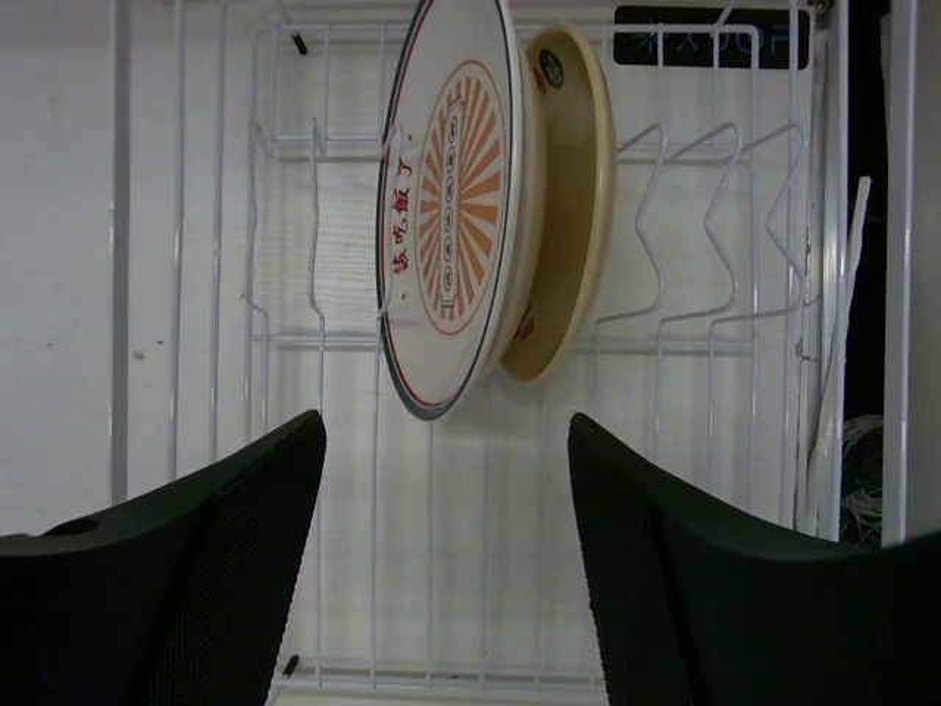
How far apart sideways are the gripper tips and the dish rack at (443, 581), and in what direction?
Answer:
left: 10 millimeters
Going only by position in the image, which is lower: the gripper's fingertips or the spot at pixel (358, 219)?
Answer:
the gripper's fingertips
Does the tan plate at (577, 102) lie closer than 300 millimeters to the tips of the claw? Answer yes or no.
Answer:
yes
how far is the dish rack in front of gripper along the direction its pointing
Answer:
32 millimeters
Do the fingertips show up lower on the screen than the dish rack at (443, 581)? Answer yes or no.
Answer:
no
